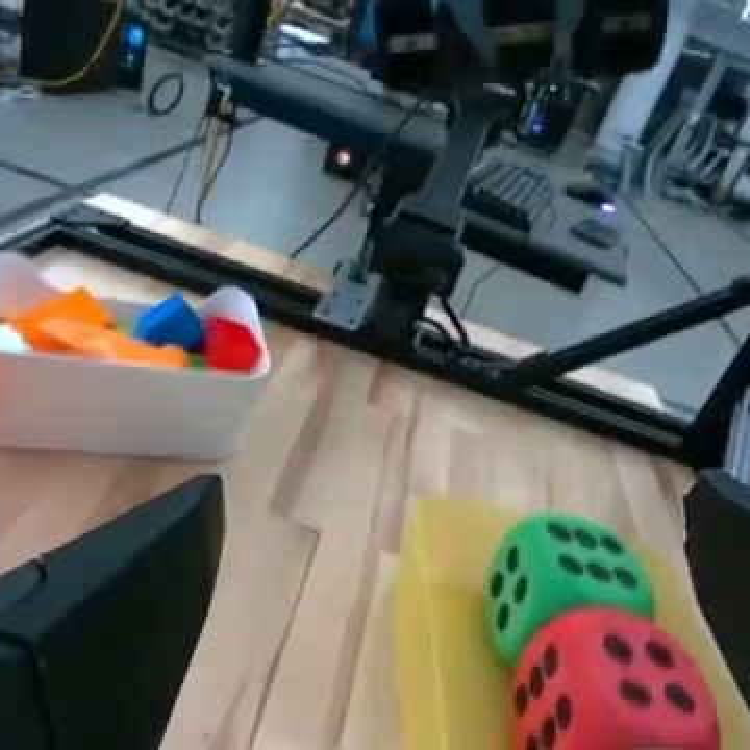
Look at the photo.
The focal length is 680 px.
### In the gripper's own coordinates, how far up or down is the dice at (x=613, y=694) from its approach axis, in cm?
19.7cm down

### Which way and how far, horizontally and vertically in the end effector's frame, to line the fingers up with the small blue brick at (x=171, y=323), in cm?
17.7cm to the left / 7.8cm down

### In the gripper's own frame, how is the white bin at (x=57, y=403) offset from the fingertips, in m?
0.228m to the left / 0.108m down / 0.310m forward

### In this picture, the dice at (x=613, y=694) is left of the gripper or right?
right

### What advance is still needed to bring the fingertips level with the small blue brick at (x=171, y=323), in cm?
40.0cm

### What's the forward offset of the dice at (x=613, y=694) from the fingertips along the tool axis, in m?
0.157m

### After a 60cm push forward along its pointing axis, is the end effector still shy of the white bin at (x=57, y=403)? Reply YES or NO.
NO

